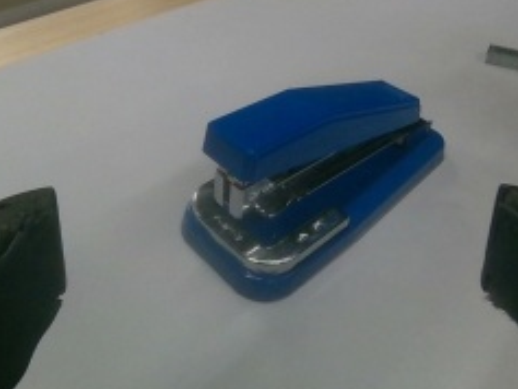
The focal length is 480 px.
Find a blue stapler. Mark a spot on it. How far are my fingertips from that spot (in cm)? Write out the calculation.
Where the fingertips would meet: pixel (265, 208), depth ≈ 11.4 cm
Blue stapler: pixel (322, 151), depth ≈ 17.7 cm
Forward = object depth − fingertip depth = 17.7 − 11.4 = 6.3 cm
Right of the fingertips ≈ 2.6 cm
Down from the fingertips ≈ -1.7 cm
Distance = √(forward² + right² + down²) = √(6.3² + 2.6² + (-1.7)²) = 7.0 cm
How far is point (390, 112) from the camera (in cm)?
20.1
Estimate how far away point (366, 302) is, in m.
0.178
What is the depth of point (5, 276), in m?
0.071
